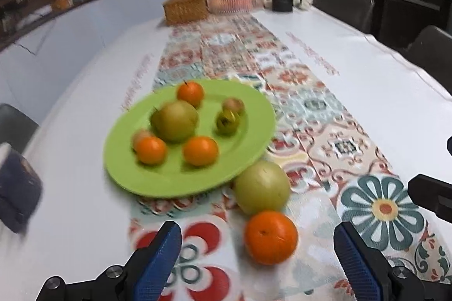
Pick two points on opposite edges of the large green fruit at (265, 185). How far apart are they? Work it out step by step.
True span ≈ 4.7 cm
Endpoints: (233, 190), (289, 182)
Span in the image = √((289 - 233)² + (190 - 182)²) = 57 px
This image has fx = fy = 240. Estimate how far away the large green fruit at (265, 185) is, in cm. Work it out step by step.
Depth = focal length × true span / span in the image = 240 × 4.7 / 57 = 19.8 cm
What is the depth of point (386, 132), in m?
0.286
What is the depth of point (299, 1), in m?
0.776
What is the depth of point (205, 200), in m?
0.226
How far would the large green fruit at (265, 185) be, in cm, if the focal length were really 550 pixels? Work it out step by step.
Depth = focal length × true span / span in the image = 550 × 4.7 / 57 = 45.4 cm
